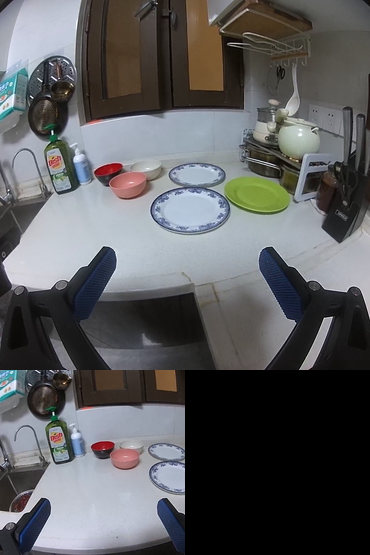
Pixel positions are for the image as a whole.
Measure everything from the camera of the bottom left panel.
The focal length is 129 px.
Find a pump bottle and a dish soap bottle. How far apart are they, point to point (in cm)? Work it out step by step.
Pump bottle: pixel (77, 443), depth ≈ 65.5 cm
Dish soap bottle: pixel (58, 443), depth ≈ 59.6 cm
Offset in the image plane ≈ 8.2 cm
Depth offset = 65.5 - 59.6 = 5.9 cm
Distance = √(offset in the image plane² + depth offset²) = √(8.2² + 5.9²) = 10.1 cm
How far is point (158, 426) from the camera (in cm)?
69.6
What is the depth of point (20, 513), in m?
0.353
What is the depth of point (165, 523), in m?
0.089
